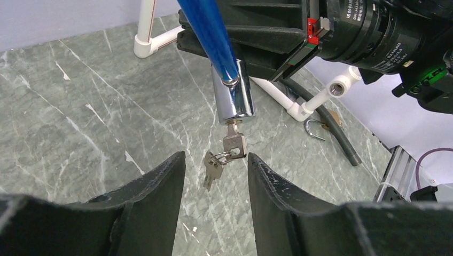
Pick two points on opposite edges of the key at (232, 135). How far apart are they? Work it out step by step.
True span ≈ 2.4 cm
Edges: (230, 122), (237, 158)
Span in pixels = √((237 − 230)² + (158 − 122)²) = 37 px
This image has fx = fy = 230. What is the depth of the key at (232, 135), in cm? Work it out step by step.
Distance from the camera = focal length × true span / span in pixels = 230 × 2.4 / 37 = 14.9 cm
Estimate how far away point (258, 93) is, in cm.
59.5
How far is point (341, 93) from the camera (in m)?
0.458
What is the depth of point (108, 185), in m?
0.360
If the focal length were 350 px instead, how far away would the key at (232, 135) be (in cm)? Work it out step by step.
Distance from the camera = focal length × true span / span in pixels = 350 × 2.4 / 37 = 22.7 cm
